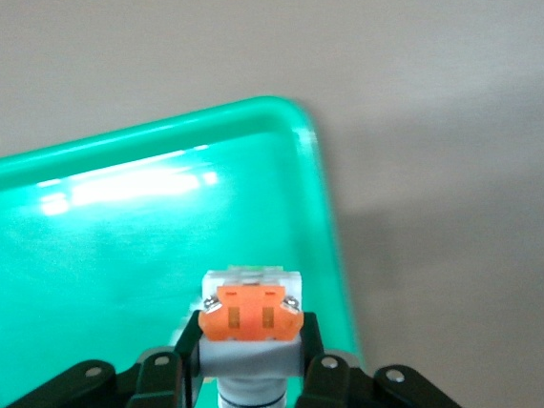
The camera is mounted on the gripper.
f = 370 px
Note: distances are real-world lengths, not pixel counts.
The distance from point (272, 162) to point (307, 46) is 8.4 cm.
The 3D distance between point (68, 53) and point (354, 300) comes to 27.6 cm.
The camera is separated from point (68, 53) by 26.4 cm.
